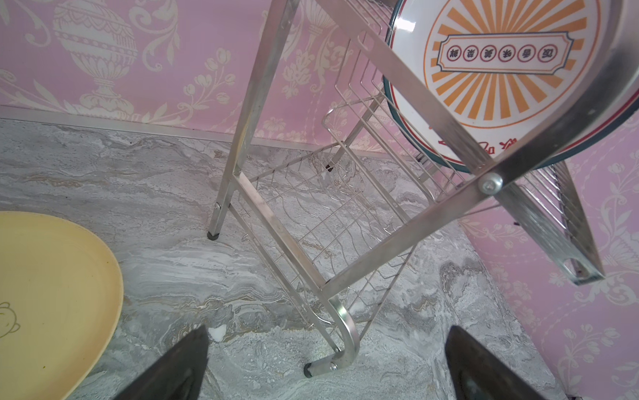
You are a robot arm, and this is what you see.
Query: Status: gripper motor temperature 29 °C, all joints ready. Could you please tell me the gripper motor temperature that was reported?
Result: The reported gripper motor temperature is 29 °C.
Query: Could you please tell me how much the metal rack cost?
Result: Sorry, the photo can't show that.
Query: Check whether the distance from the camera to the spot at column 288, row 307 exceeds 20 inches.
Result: no
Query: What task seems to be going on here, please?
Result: Possibly placing plates in a rack.
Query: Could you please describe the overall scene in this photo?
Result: A metal wire rack stands on a grey marble-patterned surface, with a round, decorated plate resting in its upper part. A yellow plate lies to the left, and the walls behind are pink with a pale floral and vase pattern. Two dark, blurry gripper fingers show at the bottom edge.
